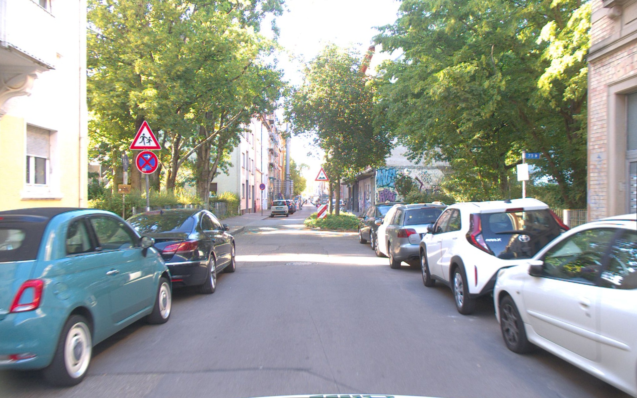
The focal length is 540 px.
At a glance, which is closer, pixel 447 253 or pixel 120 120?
pixel 447 253

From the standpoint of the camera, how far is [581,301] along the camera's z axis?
4.38m

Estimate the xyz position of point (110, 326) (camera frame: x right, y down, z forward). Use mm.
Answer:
(-2099, 1225, 5287)

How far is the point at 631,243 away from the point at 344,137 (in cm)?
2795

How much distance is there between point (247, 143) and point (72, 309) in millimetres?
49198

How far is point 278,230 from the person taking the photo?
90.1ft

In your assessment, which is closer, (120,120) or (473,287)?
(473,287)

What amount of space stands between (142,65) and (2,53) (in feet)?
26.8

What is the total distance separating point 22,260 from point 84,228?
32.6 inches

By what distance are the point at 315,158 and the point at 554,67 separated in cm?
2122

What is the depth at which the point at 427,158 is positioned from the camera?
1574 inches

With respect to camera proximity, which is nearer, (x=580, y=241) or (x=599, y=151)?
(x=580, y=241)

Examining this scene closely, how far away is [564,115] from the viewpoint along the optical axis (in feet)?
57.6

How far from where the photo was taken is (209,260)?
8.69 m

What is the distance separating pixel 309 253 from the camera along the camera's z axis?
620 inches

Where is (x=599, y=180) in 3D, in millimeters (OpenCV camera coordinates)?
(5542, -297, 10773)

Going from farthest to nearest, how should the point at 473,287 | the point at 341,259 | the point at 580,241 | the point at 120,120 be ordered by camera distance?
the point at 120,120, the point at 341,259, the point at 473,287, the point at 580,241

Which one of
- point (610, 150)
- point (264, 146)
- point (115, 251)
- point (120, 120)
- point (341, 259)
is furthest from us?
point (264, 146)

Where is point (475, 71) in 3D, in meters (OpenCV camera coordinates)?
(4.40, -3.44, 15.53)

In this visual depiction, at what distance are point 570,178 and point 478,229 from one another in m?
11.0

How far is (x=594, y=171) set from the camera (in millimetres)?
10963

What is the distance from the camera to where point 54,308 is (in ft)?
14.3

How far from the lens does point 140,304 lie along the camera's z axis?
5.98m
